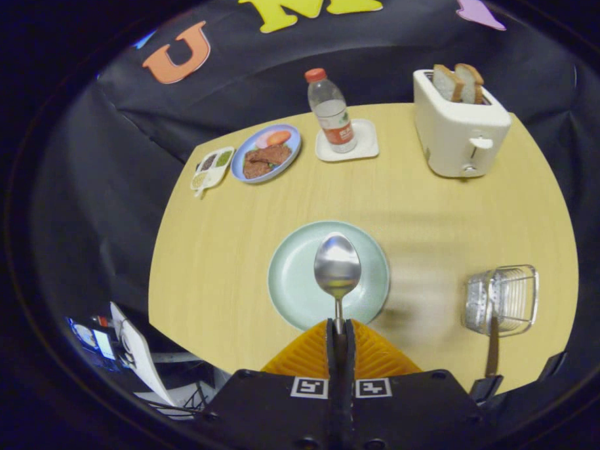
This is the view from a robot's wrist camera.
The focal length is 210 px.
**Q: distance between the small divided tray at x=211, y=168 and the white coaster at x=365, y=144 in centimeters? Round it.**
It comes to 45 cm.

**Camera-to-white coaster at x=365, y=144 range in centimeters? Round it.**
I'd say 43 cm.

**Is the camera closer to the dark utensil handle at x=492, y=347 than to the wooden table at x=215, y=265? (Y/N)**
Y

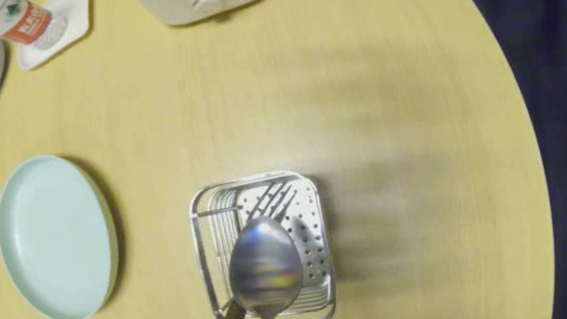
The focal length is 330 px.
**Q: distance between the pale green plate at x=58, y=237 and the white tray at x=68, y=11 in centimeters? Round it.**
It comes to 36 cm.

**Camera-to-fork at x=273, y=200 range in centimeters? Round it.**
I'd say 28 cm.

**Is the camera closer to the point at x=11, y=178 than to the white tray at x=68, y=11? (Y/N)**
Y

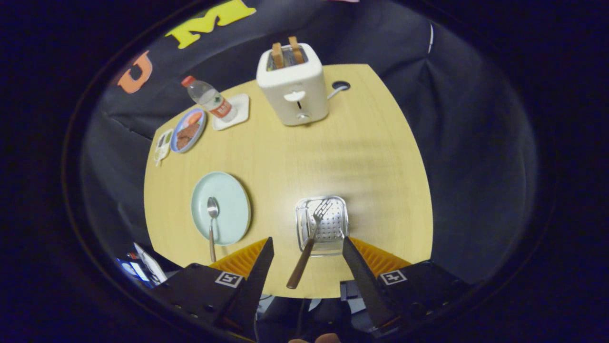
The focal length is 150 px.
**Q: distance between the fork at x=318, y=217 and the white toaster at x=294, y=91 in centimeters? Round it.**
It comes to 28 cm.

**Camera-to-white coaster at x=239, y=110 range in centimeters? Round it.**
I'd say 42 cm.

**Is the camera closer to the point at x=227, y=128 than to the fork at x=318, y=217? (Y/N)**
N

